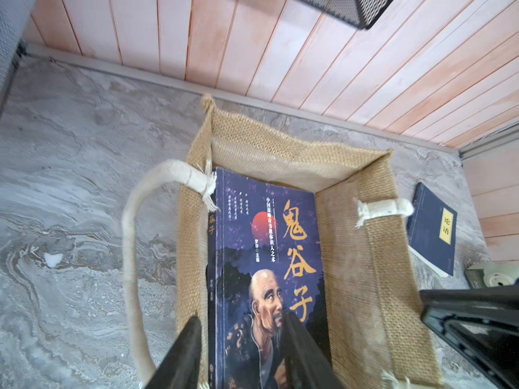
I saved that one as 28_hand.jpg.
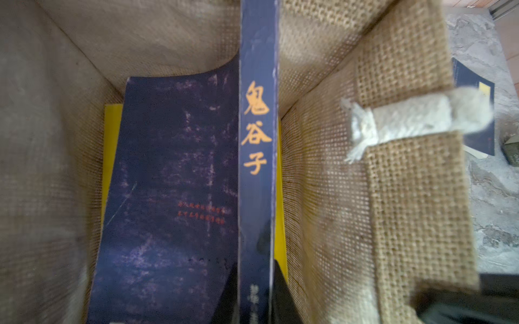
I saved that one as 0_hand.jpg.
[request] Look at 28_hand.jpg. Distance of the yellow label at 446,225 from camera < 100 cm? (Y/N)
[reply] Y
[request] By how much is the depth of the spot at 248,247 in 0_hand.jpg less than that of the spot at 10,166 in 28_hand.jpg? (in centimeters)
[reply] 21.9
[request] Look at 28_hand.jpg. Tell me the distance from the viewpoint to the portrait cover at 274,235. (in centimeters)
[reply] 24.3
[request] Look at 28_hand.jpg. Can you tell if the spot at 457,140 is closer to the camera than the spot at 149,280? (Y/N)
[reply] N
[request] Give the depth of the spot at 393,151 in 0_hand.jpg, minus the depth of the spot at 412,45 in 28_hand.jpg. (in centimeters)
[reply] -36.2
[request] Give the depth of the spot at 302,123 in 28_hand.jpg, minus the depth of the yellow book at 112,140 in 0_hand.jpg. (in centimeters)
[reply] 36.5
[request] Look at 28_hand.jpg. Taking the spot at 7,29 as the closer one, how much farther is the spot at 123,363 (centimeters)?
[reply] 7.0
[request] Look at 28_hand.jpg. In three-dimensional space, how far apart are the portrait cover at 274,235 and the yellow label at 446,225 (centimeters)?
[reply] 57.2
